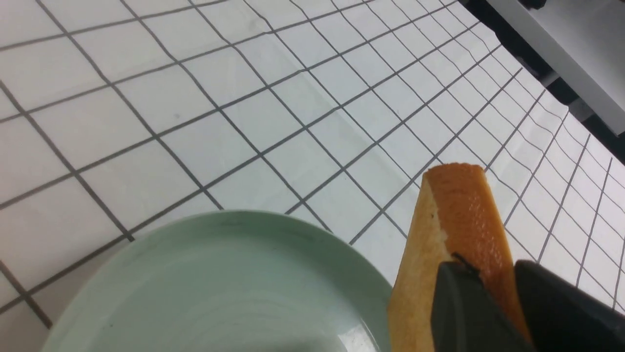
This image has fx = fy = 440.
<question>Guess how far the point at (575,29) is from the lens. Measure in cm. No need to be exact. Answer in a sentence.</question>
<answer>The camera is separated from the point at (575,29) by 87 cm.</answer>
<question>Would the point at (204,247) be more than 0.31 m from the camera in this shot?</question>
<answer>No.</answer>
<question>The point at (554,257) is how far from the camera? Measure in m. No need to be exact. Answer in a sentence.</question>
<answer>From the lens, the point at (554,257) is about 0.39 m away.</answer>
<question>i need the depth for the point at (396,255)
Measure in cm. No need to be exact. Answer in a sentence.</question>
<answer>In this image, the depth of the point at (396,255) is roughly 30 cm.</answer>
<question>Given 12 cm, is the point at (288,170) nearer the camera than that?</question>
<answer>No.</answer>
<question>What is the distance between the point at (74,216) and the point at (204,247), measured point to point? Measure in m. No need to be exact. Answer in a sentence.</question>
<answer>The point at (74,216) and the point at (204,247) sit about 0.06 m from each other.</answer>
